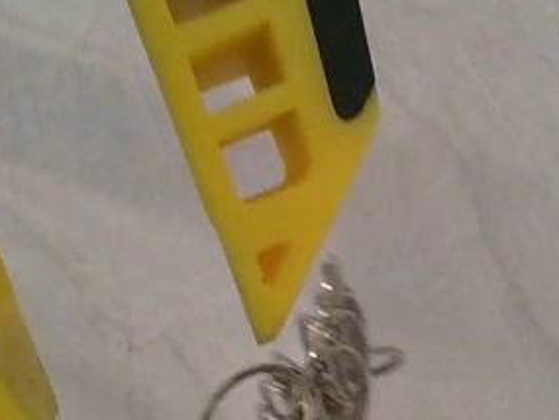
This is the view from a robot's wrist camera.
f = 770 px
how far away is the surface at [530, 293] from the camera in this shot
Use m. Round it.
0.43 m or so.
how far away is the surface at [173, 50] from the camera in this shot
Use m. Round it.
0.09 m or so.
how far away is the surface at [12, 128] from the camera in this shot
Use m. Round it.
0.42 m or so.
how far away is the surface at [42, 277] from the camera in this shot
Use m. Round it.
0.39 m or so.
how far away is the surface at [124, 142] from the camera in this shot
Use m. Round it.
0.43 m or so.
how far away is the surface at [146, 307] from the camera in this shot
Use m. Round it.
0.39 m or so.
